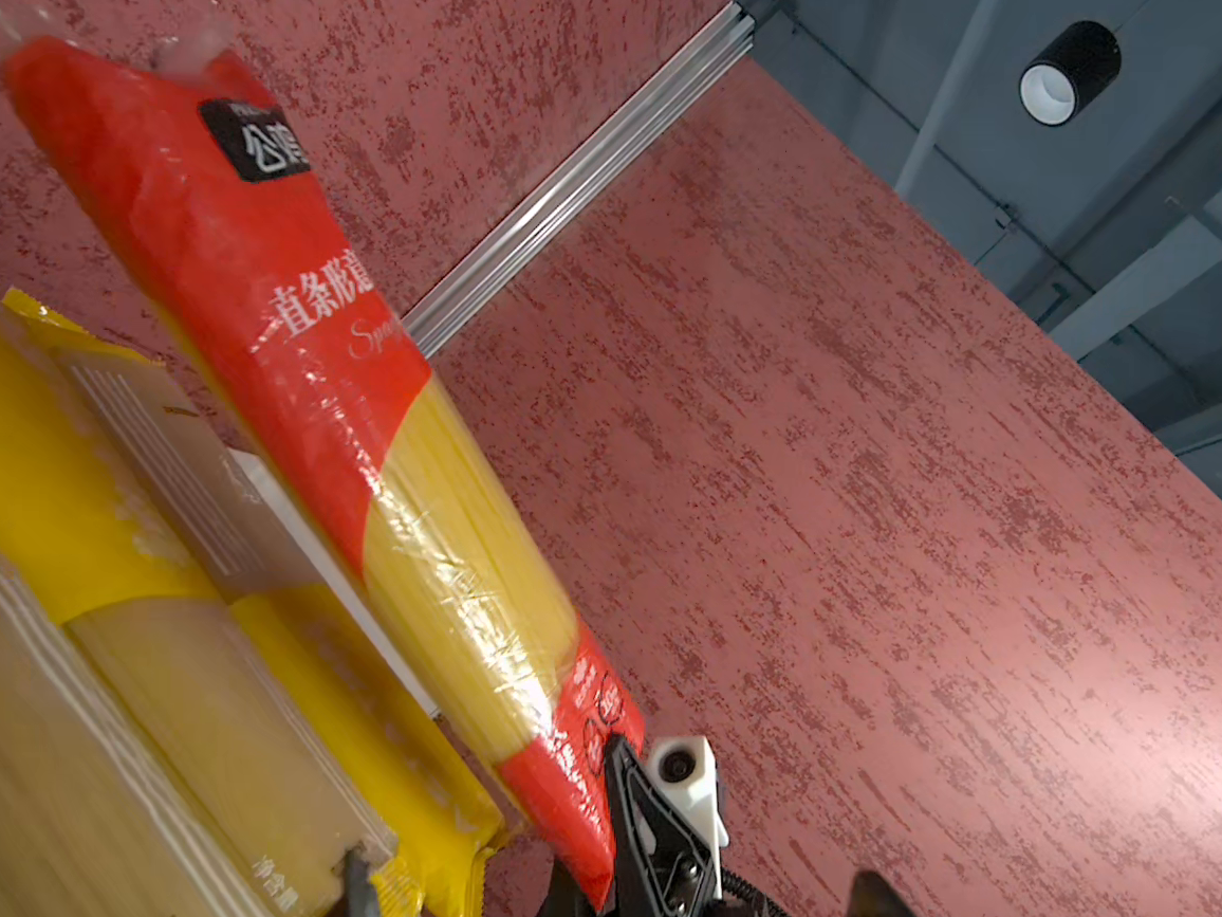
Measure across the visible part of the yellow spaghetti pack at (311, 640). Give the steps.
True size ≈ 28.2 cm
Edge pixels: (107, 344), (481, 886)
Size in pixels = √((481 − 107)² + (886 − 344)²) = 659 px
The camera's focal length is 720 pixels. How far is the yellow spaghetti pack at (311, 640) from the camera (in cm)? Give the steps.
Distance = focal length × true size / size in pixels = 720 × 28.2 / 659 = 30.8 cm
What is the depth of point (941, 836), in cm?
64.4
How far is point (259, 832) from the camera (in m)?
0.196
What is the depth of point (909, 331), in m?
0.708
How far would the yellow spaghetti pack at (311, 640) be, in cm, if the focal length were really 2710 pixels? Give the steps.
Distance = focal length × true size / size in pixels = 2710 × 28.2 / 659 = 116.0 cm
